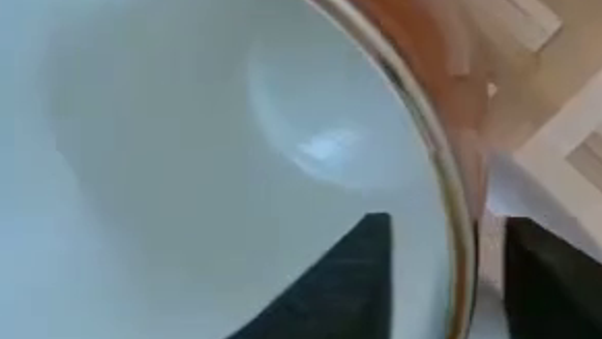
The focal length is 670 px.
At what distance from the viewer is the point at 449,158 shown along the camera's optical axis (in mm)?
76

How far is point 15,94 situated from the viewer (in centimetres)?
10.8

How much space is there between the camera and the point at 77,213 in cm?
12.4

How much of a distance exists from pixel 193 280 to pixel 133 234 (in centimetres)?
1.4

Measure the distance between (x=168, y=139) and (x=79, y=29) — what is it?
29 millimetres

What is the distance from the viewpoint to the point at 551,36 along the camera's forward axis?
7.51 inches

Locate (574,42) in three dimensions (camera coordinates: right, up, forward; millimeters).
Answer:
(81, 37, 189)

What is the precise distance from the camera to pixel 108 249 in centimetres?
12.6

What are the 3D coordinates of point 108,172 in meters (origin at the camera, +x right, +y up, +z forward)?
(-0.034, 0.000, 0.124)

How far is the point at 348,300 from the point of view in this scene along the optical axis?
2.97 inches

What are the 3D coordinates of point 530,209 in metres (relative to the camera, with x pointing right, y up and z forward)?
(0.132, -0.023, 0.376)

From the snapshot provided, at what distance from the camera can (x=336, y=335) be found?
0.224ft

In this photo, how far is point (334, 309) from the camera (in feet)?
0.243

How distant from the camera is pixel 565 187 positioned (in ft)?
1.197

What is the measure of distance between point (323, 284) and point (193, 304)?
51mm

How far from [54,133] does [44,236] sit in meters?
0.018
